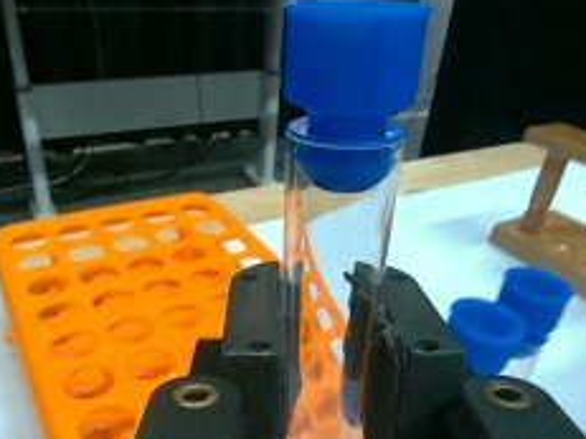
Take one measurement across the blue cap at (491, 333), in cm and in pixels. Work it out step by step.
True size ≈ 1.7 cm
Opposite edges: (472, 298), (507, 363)
Size in the image = sqrt((507 - 472)^2 + (363 - 298)^2) = 74 px
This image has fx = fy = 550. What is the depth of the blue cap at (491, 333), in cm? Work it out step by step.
Depth = focal length * true size / size in the image = 550 * 1.7 / 74 = 12.6 cm
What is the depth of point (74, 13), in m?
1.686
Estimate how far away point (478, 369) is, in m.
0.121
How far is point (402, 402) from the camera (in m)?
0.069
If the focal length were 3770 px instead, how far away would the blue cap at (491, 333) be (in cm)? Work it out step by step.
Depth = focal length * true size / size in the image = 3770 * 1.7 / 74 = 86.6 cm
